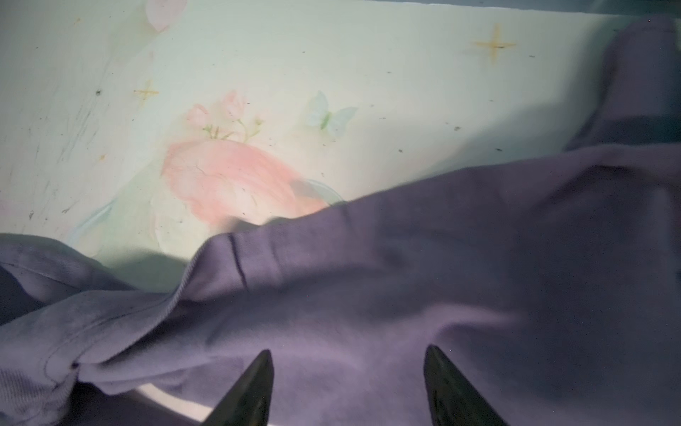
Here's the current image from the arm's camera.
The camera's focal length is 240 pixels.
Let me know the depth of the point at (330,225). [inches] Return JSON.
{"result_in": 7.5}

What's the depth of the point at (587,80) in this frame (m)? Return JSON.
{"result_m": 0.181}

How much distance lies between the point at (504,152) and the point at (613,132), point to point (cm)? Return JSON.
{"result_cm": 6.3}

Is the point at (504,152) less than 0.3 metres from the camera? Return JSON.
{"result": true}

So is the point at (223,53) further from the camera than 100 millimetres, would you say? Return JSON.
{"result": true}

